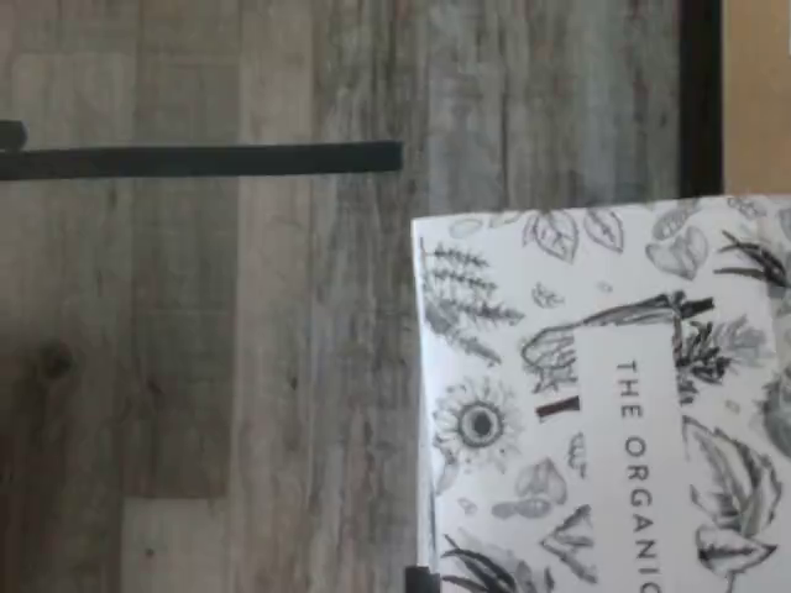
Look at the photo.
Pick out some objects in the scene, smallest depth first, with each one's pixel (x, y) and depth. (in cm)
brown cardboard box: [757, 100]; 38.0 cm
black metal bar: [701, 21]; 43.7 cm
black metal bar: [380, 156]; 46.0 cm

